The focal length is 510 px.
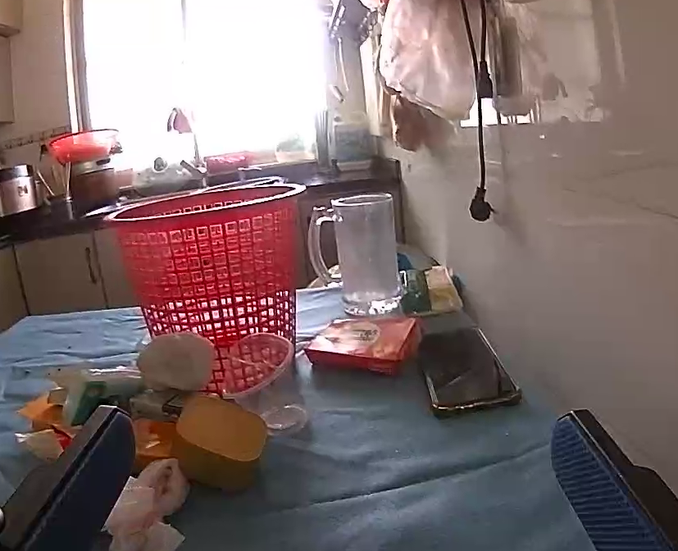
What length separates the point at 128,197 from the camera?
2.050m

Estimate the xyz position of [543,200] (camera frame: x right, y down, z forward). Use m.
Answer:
(0.275, -0.100, 0.635)

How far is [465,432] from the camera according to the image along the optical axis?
37.5 cm

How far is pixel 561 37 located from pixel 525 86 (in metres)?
0.120

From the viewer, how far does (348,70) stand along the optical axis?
190.7 centimetres

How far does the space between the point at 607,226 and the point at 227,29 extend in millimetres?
2012

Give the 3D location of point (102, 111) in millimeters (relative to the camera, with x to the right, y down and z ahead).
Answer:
(-1099, -752, 2064)

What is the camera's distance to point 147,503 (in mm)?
261

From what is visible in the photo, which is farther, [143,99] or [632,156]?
[143,99]

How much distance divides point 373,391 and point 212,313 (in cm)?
16.4

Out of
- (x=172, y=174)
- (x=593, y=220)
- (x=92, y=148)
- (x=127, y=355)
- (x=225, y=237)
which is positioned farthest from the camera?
(x=172, y=174)

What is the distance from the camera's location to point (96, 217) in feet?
5.289

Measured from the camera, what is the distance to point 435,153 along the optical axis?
1151 mm

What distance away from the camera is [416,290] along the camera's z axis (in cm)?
62.4

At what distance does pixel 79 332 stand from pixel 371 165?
1489 mm

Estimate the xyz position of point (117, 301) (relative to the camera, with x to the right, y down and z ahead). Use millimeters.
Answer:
(-782, 94, 1663)

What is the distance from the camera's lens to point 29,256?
1.592 meters

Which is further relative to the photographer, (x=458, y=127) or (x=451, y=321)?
(x=458, y=127)

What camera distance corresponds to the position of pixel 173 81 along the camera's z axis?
2.054 m

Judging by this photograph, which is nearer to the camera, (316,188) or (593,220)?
(593,220)

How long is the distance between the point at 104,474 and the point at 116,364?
0.520m

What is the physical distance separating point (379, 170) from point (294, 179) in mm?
357

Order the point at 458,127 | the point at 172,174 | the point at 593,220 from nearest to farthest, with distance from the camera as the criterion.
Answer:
the point at 593,220, the point at 458,127, the point at 172,174
